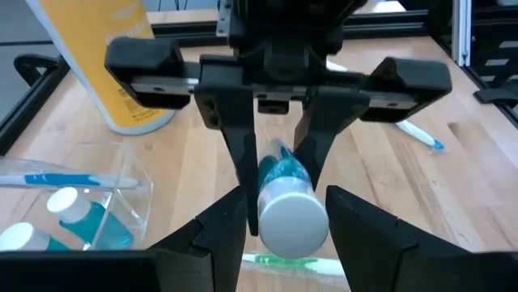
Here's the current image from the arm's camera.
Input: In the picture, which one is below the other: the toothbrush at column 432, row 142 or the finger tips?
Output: the finger tips
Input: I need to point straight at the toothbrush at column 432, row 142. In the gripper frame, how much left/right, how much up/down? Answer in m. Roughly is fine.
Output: right by 0.21m, then down by 0.05m
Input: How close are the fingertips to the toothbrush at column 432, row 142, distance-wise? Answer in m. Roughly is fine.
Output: approximately 0.32m
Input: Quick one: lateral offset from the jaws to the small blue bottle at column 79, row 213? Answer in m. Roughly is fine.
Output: left by 0.16m
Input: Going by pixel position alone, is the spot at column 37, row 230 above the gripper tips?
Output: no
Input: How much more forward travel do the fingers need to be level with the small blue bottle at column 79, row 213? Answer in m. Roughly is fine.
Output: approximately 0.08m
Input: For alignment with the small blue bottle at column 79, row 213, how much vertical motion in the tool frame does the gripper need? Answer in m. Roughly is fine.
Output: down by 0.07m
